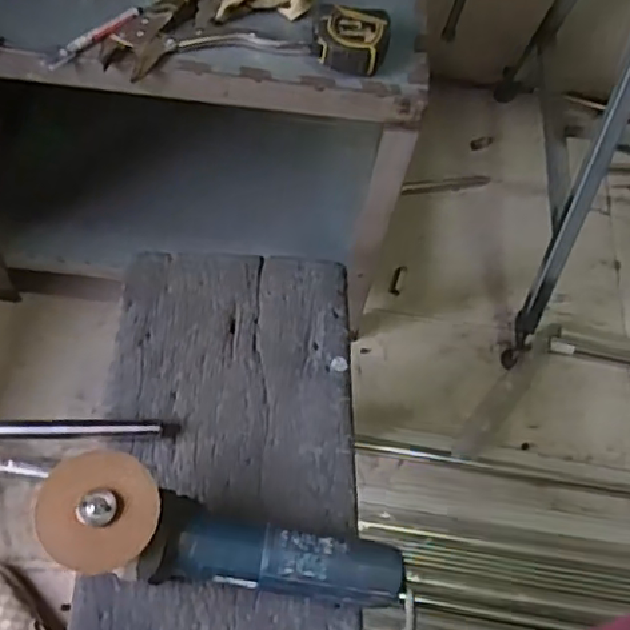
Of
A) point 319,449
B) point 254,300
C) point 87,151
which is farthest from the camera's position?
point 87,151

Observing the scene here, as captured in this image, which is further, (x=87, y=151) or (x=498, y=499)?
(x=87, y=151)

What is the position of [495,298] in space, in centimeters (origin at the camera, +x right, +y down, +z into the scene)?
(31.6, -3.0, 132.7)

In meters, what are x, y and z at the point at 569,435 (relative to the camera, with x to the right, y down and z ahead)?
(0.409, 0.194, 1.234)

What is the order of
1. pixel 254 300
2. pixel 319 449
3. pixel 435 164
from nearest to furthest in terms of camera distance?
1. pixel 319 449
2. pixel 254 300
3. pixel 435 164

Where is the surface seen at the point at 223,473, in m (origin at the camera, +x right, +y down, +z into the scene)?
(-0.088, 0.151, 0.712)

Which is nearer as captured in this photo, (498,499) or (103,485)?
(103,485)

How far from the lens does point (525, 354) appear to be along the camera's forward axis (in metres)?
1.247

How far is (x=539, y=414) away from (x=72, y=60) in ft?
2.939

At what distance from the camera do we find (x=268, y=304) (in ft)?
2.664

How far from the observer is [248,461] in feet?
2.368

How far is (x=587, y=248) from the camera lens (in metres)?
1.428

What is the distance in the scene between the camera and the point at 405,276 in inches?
52.30

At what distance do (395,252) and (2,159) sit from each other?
0.703 metres

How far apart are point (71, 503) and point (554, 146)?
37.00 inches

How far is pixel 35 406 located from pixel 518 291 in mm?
860

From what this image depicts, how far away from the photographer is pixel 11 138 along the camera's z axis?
1231 mm

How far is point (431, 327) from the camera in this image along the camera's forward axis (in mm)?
1305

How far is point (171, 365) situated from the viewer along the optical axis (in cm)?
76.5

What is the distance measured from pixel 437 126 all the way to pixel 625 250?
0.417m

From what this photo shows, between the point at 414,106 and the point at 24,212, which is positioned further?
the point at 24,212

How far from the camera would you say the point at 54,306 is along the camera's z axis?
4.004 ft

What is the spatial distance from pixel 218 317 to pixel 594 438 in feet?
2.388
